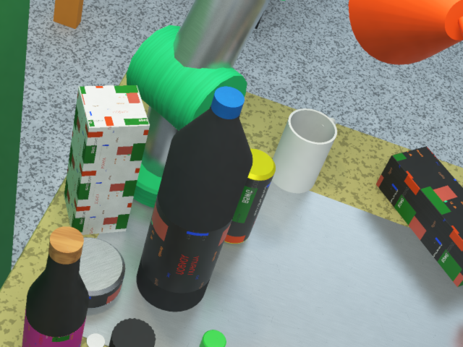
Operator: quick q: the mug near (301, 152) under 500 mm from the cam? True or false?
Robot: False
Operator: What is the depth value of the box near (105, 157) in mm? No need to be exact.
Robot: 917
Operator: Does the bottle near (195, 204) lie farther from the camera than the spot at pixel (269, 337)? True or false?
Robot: False
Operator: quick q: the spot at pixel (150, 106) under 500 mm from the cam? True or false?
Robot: False
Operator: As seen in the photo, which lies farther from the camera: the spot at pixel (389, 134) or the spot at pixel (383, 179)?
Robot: spot at pixel (389, 134)
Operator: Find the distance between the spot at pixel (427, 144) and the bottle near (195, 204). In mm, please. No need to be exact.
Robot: 1928
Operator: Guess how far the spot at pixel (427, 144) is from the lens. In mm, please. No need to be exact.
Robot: 2626
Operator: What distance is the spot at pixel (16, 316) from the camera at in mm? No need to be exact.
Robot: 915
